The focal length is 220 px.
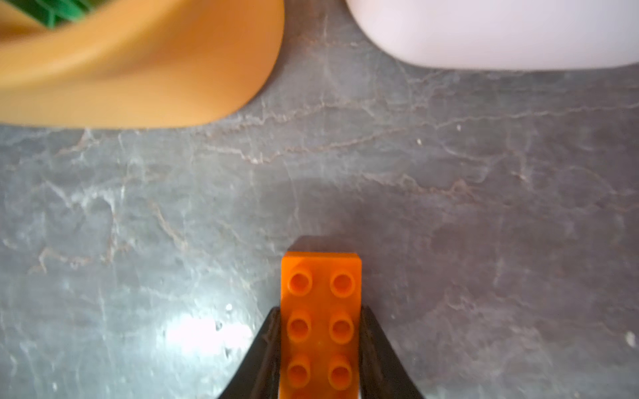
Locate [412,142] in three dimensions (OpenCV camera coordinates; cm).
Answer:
(4.3, -2.1, 9.8)

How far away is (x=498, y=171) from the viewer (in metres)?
0.098

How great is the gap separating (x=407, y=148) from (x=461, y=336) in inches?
3.17

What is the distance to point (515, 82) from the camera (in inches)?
3.88

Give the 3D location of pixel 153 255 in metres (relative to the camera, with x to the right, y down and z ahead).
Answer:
(-0.072, 0.026, 0.099)

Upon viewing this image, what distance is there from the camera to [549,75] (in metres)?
0.098

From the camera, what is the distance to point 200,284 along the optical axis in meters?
0.099

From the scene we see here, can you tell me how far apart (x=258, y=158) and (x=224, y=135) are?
0.018 metres

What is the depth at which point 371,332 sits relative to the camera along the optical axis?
0.075m

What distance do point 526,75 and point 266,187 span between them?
0.405ft

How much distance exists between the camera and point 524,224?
3.85 inches

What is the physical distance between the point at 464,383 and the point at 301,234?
93 millimetres

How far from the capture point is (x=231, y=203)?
9.9 cm

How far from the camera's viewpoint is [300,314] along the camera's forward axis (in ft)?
0.277

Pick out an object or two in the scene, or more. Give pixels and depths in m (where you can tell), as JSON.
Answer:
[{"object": "orange lego", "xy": [321, 287], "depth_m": 0.087}, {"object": "yellow container", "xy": [138, 86]}, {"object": "white container", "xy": [484, 34]}]
